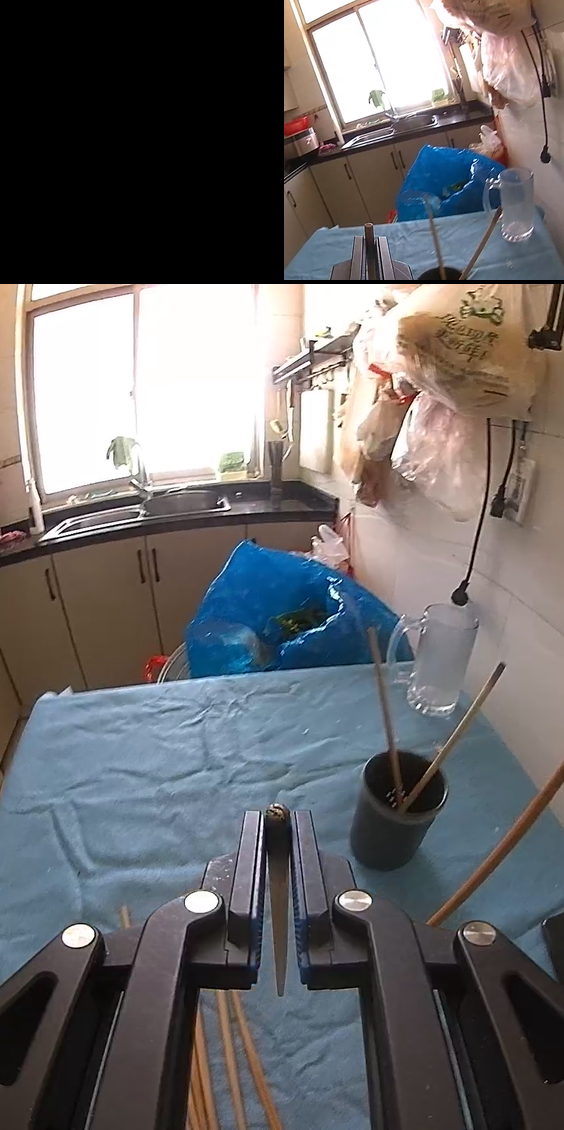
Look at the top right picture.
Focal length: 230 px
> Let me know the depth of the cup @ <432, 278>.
12.4 in.
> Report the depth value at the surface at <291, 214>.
51.7 in.
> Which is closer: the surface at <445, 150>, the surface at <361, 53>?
The surface at <445, 150>.
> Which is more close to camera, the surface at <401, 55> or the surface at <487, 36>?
The surface at <487, 36>.
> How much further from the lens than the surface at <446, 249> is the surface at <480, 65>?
16.8 in.
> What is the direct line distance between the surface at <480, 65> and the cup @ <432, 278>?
33.1 in.
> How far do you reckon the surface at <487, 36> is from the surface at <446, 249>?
23.6 in.
